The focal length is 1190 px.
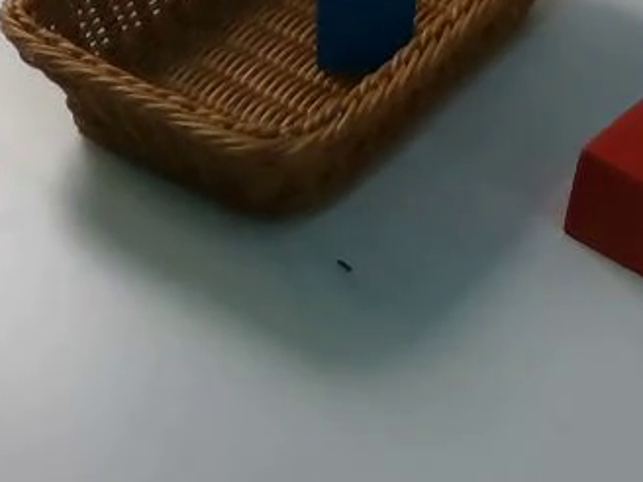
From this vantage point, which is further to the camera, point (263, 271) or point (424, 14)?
point (424, 14)

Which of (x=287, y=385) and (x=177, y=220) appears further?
(x=177, y=220)

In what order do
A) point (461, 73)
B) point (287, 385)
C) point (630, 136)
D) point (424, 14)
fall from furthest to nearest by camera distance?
point (424, 14)
point (461, 73)
point (630, 136)
point (287, 385)

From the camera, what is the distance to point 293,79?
0.64m

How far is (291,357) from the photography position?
1.688 feet

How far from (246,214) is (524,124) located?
15.8cm

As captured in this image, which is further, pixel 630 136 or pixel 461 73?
pixel 461 73

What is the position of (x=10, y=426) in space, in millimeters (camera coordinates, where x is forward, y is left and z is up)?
(485, 129, -76)

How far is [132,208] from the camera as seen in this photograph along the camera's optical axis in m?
0.58

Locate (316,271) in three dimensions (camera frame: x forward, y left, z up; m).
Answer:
(0.553, 0.002, -0.014)

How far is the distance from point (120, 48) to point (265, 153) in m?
0.17

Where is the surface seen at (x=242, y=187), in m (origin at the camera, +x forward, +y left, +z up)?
(0.555, 0.037, 0.025)

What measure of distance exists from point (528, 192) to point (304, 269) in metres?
0.12

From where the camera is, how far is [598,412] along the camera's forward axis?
19.50 inches

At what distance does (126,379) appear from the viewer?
0.50 metres

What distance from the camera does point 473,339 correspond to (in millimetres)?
524

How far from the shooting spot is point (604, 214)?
1.802ft

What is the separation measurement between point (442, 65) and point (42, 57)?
19.2cm

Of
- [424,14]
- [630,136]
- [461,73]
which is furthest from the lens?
[424,14]

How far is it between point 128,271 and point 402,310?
128mm

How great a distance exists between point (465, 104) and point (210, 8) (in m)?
0.16

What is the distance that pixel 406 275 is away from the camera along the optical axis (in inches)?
21.74

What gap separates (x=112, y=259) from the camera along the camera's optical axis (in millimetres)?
557
